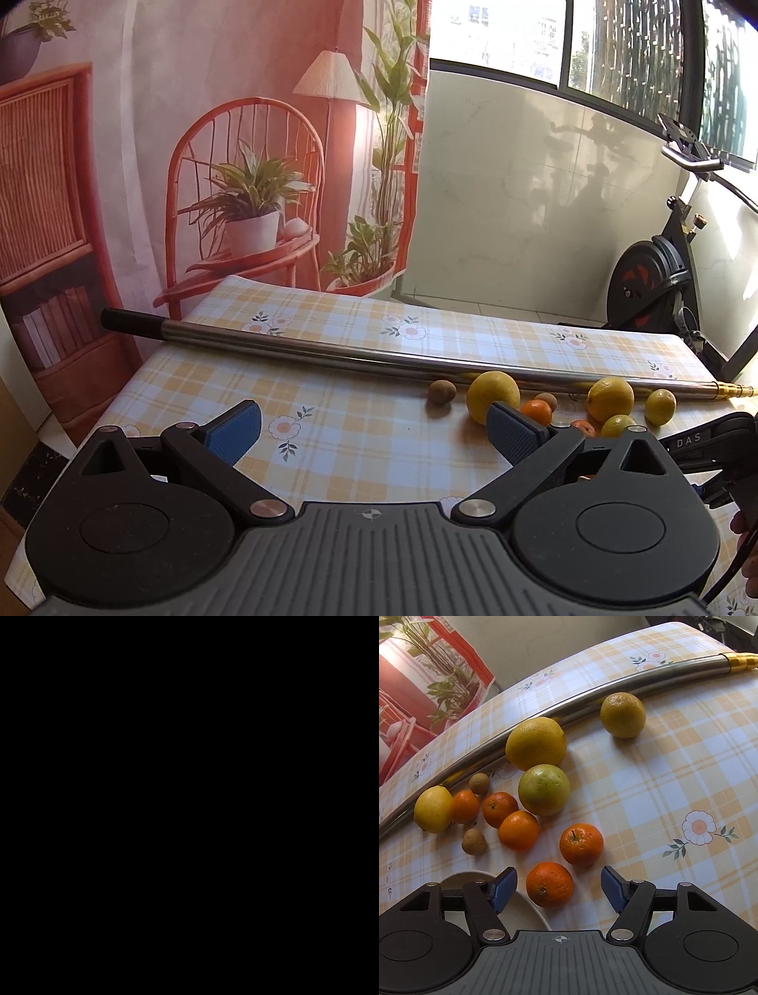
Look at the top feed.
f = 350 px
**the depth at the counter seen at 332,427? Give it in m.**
0.338

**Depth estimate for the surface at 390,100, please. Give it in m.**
0.894

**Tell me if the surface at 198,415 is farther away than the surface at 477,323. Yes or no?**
no

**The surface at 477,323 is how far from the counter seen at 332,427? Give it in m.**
0.295

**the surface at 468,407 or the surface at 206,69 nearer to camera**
surface at 468,407

